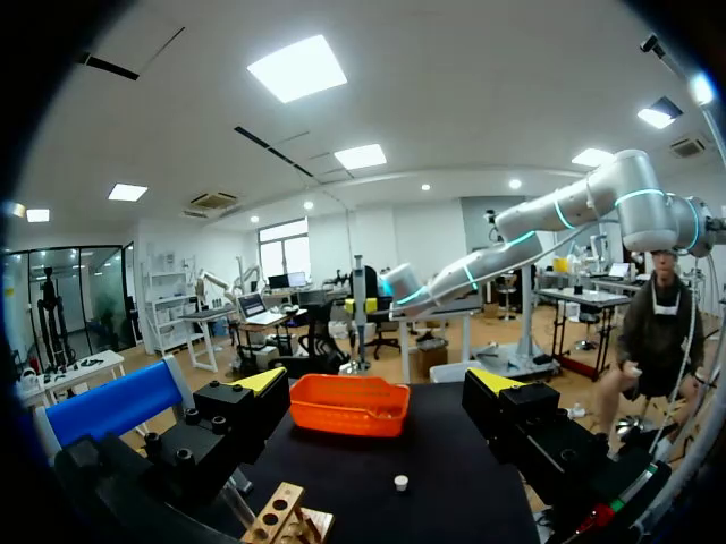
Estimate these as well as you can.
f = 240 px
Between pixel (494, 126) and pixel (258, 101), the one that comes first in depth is pixel (258, 101).
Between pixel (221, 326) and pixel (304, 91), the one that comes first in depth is pixel (304, 91).
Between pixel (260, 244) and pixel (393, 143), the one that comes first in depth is pixel (393, 143).
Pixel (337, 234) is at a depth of 5.5 m.
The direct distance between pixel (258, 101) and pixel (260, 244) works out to 4.9 m.
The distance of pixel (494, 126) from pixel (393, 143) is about 1.3 m.
